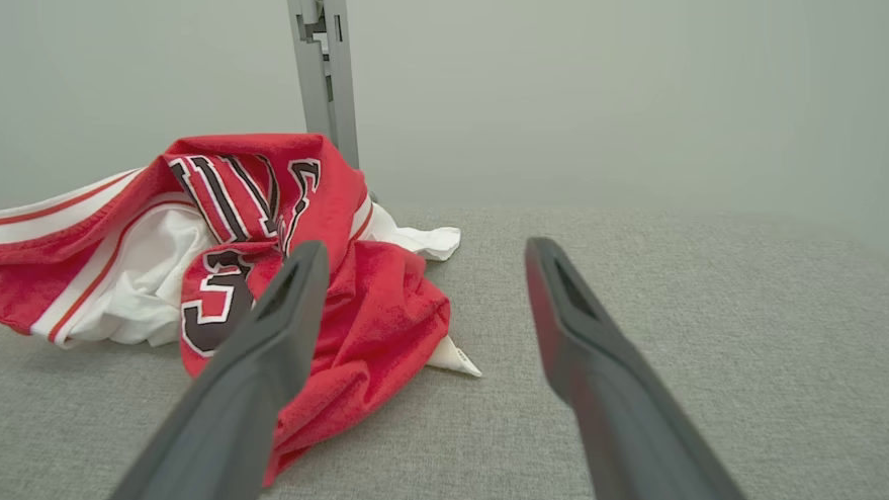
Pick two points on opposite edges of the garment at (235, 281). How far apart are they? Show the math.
Actual size ~ 14.0 cm
Edges: (185, 366), (323, 137)
Size in the image = sqrt((323 - 185)**2 + (366 - 137)**2) = 267 px
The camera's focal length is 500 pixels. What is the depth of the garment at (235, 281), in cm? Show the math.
Distance = focal length * actual size / size in the image = 500 * 14.0 / 267 = 26.2 cm
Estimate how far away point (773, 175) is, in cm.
73.5
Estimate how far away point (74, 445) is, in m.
0.239
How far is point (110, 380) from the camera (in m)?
0.275
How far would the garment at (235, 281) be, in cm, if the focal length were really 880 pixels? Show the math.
Distance = focal length * actual size / size in the image = 880 * 14.0 / 267 = 46.1 cm
